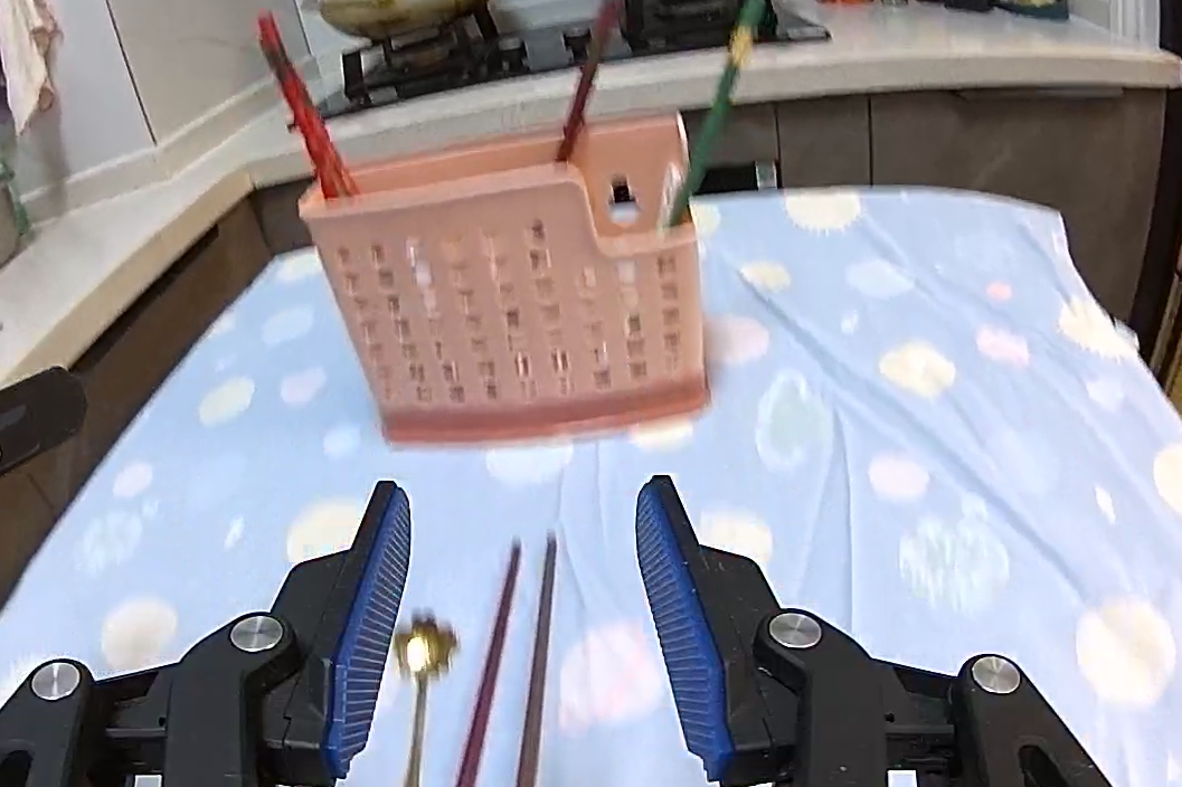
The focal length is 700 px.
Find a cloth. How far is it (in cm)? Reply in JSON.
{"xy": [949, 458], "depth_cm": 28.6}
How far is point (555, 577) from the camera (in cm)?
28.9
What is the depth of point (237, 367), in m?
0.50
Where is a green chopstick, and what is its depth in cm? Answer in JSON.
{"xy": [750, 15], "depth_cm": 30.1}
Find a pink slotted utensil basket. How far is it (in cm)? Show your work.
Position in the image: (508, 302)
Opposite edges: (344, 320), (697, 259)
Span in pixels = √((697 − 344)² + (320 − 259)²) = 358 px
Physical span ≈ 17.7 cm
Depth = focal length × physical span ÷ span in pixels = 700 × 17.7 ÷ 358 = 34.6 cm
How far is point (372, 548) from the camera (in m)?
0.10
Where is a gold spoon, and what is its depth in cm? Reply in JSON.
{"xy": [421, 645], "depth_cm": 25.9}
